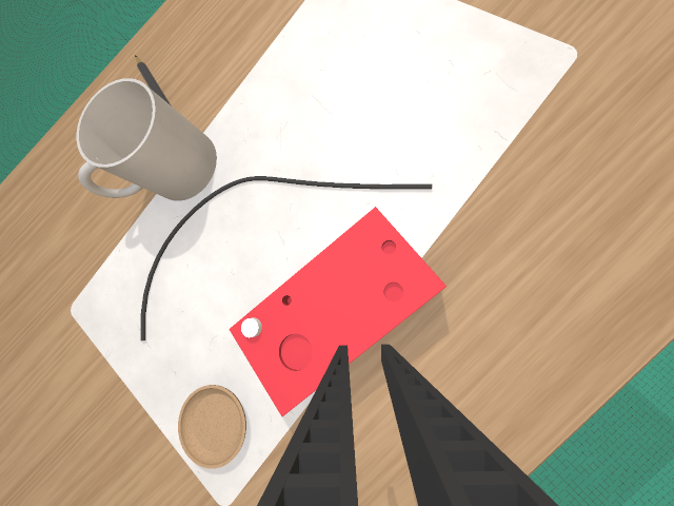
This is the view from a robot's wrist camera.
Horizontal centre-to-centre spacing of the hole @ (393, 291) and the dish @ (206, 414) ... 22 centimeters
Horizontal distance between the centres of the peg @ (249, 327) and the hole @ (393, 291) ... 13 centimeters
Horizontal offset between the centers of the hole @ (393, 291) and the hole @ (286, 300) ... 9 centimeters
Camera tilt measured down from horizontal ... 73°
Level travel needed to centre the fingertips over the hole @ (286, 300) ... 9 centimeters
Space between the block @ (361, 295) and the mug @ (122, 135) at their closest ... 17 centimeters
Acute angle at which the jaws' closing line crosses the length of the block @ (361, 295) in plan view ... 37°
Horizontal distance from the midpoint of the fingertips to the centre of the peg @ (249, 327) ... 11 centimeters
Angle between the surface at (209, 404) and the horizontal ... 0°
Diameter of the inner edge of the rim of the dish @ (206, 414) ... 7 centimeters
